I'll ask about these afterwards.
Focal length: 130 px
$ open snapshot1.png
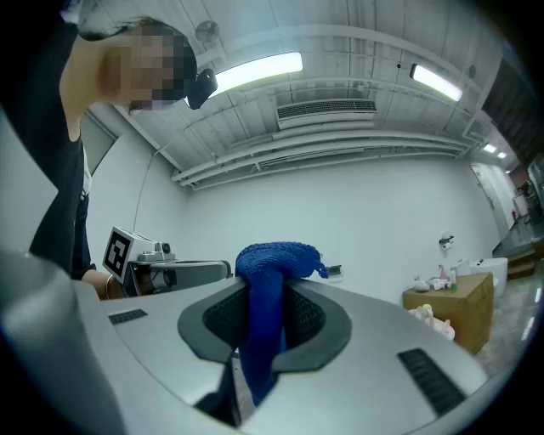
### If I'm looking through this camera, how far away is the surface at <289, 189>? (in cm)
181

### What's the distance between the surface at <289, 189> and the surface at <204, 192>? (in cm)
158

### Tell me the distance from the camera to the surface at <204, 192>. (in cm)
225

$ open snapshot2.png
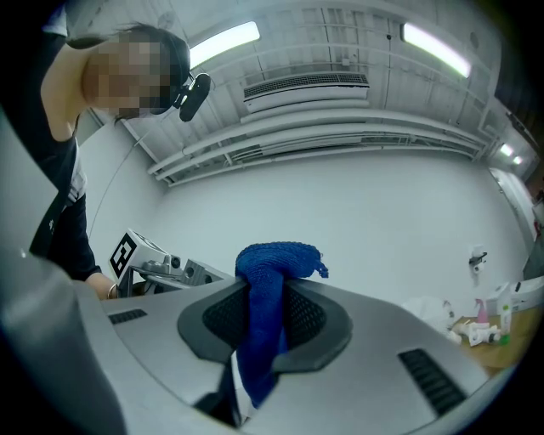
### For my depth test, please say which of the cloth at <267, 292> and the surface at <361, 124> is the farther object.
surface at <361, 124>

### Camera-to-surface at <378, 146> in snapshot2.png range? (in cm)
113

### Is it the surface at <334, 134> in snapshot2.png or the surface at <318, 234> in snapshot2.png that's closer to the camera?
surface at <318, 234> in snapshot2.png

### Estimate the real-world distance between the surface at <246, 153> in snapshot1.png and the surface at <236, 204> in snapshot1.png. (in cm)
78

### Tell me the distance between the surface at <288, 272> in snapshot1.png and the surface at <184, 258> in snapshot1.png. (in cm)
232

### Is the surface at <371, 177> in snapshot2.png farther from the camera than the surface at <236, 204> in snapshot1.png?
No.

